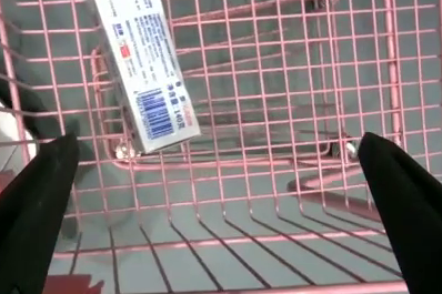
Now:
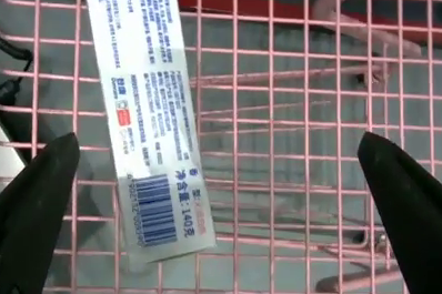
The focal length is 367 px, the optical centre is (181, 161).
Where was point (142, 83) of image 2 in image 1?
[134, 25]
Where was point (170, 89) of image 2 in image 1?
[154, 27]
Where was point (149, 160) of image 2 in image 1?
[147, 79]
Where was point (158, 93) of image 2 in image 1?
[146, 31]
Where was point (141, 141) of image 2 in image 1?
[140, 66]
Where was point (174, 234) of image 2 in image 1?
[171, 128]
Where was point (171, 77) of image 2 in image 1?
[153, 18]
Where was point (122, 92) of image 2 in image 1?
[121, 34]
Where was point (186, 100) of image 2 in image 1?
[166, 34]
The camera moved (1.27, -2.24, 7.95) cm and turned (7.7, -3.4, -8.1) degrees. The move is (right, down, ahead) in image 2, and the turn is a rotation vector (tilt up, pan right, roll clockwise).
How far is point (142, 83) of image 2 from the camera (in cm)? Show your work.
Same point in image 1: (134, 25)
Lens distortion: small
Without the rotation = (134, 25) rotated by (-7.7, 3.4, 8.1) degrees = (173, 76)
Parallax in x = 173 − 142 = 31 px
Pixels from centre = 173 − 181 = -8 px
Depth = (focal length × move right − pixels from centre × move ahead) / parallax = (367 × 1.27 − (-8) × 7.95) / 31 = (466.09 − (-63.6)) / 31 = 529.69 / 31 = 17.1 cm
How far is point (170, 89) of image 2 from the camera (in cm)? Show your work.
Same point in image 1: (154, 27)
Lens distortion: small
Without the rotation = (154, 27) rotated by (-7.7, 3.4, 8.1) degrees = (191, 80)
Parallax in x = 191 − 170 = 21 px
Pixels from centre = 191 − 181 = 10 px
Depth = (focal length × move right − pixels from centre × move ahead) / parallax = (367 × 1.27 − 10 × 7.95) / 21 = (466.09 − 79.5) / 21 = 386.59 / 21 = 18.4 cm
